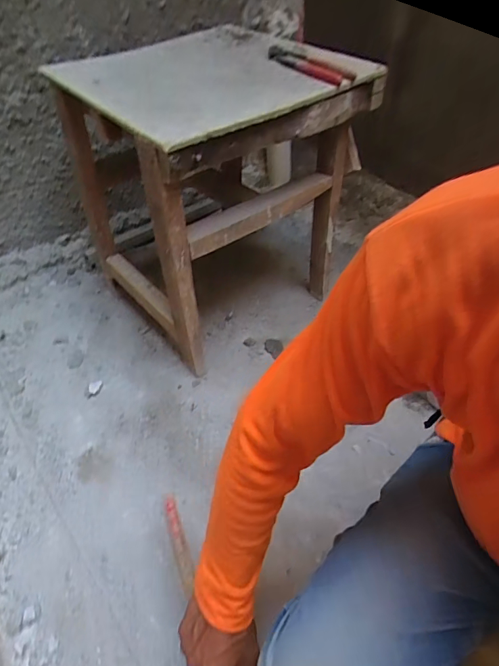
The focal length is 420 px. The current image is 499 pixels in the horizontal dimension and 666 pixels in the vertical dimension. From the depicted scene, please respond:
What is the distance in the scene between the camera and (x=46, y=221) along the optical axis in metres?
1.241

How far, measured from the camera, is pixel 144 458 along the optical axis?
879 mm

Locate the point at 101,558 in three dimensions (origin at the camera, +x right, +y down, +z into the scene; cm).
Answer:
(-25.5, 38.8, 72.6)

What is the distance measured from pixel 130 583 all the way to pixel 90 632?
0.095m

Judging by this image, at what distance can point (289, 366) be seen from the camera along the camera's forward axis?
372 mm

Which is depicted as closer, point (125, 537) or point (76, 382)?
point (125, 537)

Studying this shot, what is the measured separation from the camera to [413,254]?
0.245 m

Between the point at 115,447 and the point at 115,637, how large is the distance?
357 mm

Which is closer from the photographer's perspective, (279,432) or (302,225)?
(279,432)

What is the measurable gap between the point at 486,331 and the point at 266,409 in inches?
8.65

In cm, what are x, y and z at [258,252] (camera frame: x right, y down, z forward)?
(2.7, -24.6, 129.6)

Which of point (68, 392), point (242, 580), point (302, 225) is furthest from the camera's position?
point (302, 225)

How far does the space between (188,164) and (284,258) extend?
71.4cm

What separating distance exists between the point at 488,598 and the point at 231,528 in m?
0.261

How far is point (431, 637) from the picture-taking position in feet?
1.225

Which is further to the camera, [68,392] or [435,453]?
[68,392]

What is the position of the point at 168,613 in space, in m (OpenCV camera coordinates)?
(-0.136, 0.466, 0.698)

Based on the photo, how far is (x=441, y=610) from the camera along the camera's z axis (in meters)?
0.384

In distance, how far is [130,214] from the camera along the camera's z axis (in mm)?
1410

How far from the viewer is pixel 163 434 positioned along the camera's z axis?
92.1cm

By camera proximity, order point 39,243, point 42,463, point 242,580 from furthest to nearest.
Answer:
point 39,243, point 42,463, point 242,580

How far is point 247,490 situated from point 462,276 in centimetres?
32.0

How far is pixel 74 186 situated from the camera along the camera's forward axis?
1229 mm
